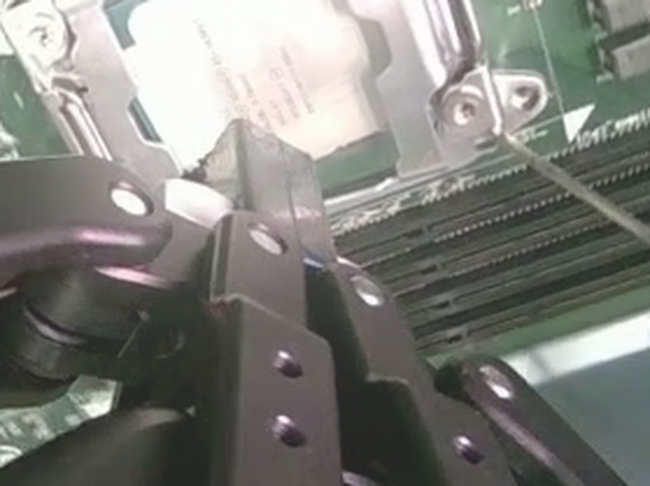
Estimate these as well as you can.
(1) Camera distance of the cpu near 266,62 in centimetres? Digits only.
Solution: 17.8
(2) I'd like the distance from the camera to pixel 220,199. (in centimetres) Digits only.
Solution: 14.0
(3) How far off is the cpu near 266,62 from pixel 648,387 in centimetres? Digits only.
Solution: 11.3
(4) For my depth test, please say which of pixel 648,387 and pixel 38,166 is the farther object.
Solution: pixel 648,387
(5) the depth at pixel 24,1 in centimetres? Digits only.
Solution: 17.0
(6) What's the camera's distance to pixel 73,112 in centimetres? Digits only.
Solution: 18.2
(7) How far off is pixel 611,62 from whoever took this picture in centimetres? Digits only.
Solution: 18.9
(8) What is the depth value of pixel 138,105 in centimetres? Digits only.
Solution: 18.1
